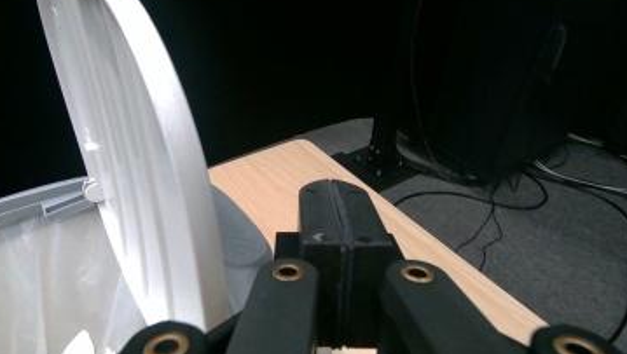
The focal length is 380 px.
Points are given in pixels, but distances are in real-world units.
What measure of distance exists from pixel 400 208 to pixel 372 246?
1544 mm

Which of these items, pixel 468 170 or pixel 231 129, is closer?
pixel 231 129

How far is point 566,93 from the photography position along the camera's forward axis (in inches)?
62.59

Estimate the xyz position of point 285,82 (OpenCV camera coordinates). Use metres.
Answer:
(-0.091, -0.304, 1.225)

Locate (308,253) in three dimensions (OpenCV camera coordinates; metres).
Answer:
(-0.001, 0.016, 0.078)

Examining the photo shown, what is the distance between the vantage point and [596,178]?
5.768 feet

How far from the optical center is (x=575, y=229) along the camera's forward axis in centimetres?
151.5

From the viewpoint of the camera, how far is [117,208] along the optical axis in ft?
0.645

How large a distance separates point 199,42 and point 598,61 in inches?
62.15

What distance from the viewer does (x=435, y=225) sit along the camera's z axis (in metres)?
1.509

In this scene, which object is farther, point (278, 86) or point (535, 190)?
point (535, 190)

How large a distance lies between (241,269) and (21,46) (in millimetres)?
828

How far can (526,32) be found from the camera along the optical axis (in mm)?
1250

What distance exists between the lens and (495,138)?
1.498 meters

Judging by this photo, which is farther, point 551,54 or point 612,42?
point 612,42

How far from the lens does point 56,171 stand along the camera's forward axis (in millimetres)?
874

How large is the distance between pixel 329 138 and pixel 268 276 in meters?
1.841

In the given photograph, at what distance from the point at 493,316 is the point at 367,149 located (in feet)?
4.482

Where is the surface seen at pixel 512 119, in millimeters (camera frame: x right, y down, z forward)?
(719, -208, 1417)

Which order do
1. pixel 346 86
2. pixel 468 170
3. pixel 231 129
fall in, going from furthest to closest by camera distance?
pixel 468 170, pixel 346 86, pixel 231 129

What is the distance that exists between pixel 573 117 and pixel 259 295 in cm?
215.0

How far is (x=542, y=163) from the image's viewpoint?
6.061ft

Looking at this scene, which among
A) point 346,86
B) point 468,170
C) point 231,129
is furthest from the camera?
point 468,170
